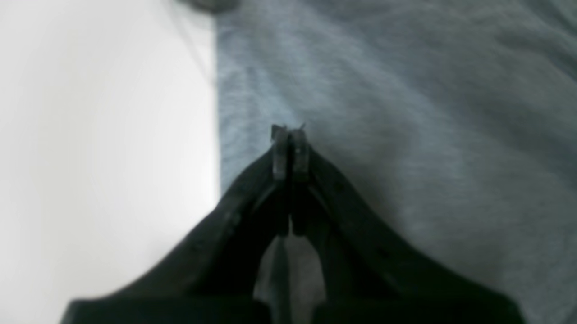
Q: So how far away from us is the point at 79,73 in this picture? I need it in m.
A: Close to 0.163 m.
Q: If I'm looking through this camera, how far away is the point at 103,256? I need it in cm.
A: Somewhere near 14.4 cm.
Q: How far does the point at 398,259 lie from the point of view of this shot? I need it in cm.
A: I'd estimate 5.6 cm.
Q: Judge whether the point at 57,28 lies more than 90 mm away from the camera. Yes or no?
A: yes
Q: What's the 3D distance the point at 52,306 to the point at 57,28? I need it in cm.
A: Somewhere around 18.4 cm.
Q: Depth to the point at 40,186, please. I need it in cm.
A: That's 15.0 cm.
